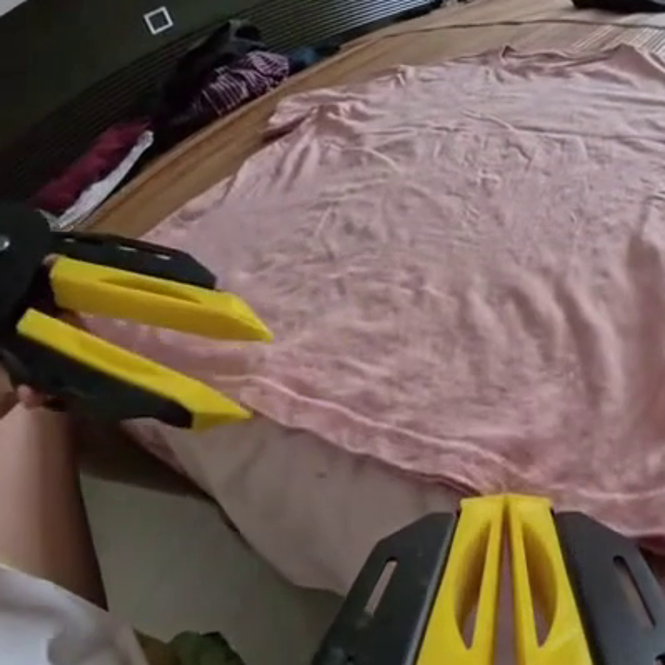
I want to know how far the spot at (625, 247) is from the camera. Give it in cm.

I'd estimate 36.9 centimeters.

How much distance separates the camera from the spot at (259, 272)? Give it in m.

Its depth is about 0.552 meters.

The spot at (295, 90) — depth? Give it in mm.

1304 millimeters from the camera.

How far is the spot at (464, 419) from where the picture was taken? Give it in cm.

Approximately 30.0 centimeters.

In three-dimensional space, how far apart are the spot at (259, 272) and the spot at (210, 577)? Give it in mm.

It's about 1002 millimeters.

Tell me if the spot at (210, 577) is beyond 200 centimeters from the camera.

no

